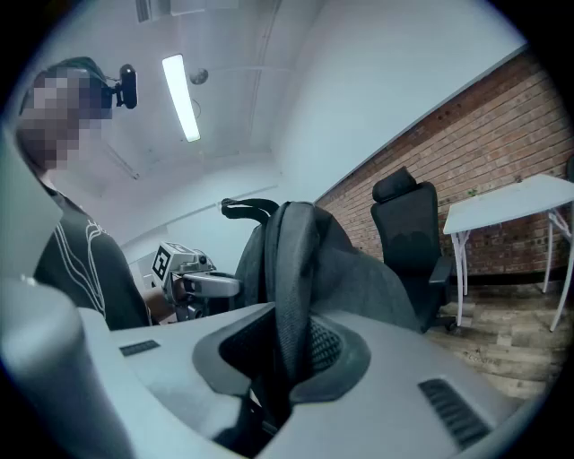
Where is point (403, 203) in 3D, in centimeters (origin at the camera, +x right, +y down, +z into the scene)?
(76.3, -17.3, 73.1)

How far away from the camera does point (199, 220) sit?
2.022 m

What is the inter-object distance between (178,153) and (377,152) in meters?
2.912

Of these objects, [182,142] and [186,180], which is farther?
[186,180]

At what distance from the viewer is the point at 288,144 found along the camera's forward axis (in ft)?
6.765

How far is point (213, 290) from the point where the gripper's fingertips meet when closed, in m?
0.157

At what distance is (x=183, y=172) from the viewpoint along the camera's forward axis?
202.3 centimetres

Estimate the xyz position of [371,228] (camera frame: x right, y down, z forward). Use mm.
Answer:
(993, -23, 1458)

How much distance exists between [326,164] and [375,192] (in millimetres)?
891

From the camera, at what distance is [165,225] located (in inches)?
71.49

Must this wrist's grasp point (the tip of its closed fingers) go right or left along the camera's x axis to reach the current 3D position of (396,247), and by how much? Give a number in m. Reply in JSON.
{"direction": "right", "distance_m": 0.786}

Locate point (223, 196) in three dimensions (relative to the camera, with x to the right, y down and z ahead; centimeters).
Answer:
(-112.4, -58.5, 221.3)

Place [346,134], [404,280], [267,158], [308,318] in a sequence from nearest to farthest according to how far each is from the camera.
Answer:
1. [308,318]
2. [404,280]
3. [346,134]
4. [267,158]

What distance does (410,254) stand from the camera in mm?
722

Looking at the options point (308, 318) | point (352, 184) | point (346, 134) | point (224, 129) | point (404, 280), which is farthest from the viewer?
point (224, 129)

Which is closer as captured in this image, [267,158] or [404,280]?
[404,280]

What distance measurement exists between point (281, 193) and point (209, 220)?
138.5cm

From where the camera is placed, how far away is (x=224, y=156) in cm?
231.5

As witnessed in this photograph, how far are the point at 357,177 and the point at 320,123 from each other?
79.4cm

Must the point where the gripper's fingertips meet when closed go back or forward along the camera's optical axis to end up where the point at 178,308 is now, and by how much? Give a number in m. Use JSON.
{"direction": "forward", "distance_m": 0.103}

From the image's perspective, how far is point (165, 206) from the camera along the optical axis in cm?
185.2

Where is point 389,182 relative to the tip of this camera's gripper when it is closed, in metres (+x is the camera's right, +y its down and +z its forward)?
(0.715, -0.385, 0.679)

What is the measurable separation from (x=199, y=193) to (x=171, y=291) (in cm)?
241.9

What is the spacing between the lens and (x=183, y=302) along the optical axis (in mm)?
215

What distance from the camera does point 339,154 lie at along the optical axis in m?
1.346

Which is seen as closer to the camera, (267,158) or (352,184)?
(352,184)

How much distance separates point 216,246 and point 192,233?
0.470 meters
